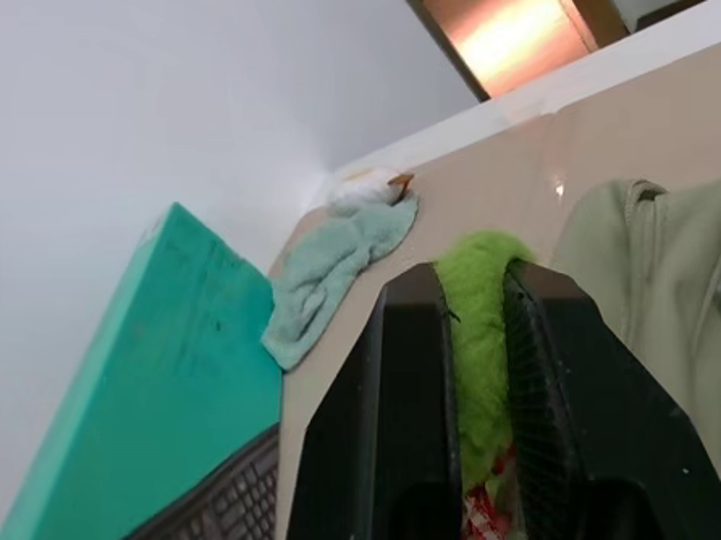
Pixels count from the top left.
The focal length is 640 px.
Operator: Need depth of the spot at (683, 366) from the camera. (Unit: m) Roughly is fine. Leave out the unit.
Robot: 0.16
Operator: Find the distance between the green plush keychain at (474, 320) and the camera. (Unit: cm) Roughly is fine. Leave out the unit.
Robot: 9
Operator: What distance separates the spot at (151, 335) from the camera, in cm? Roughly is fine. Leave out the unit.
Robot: 49
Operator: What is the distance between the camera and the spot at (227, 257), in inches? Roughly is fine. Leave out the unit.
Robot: 26
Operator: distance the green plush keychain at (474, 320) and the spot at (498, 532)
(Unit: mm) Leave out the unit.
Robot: 33
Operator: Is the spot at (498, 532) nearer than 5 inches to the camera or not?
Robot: yes
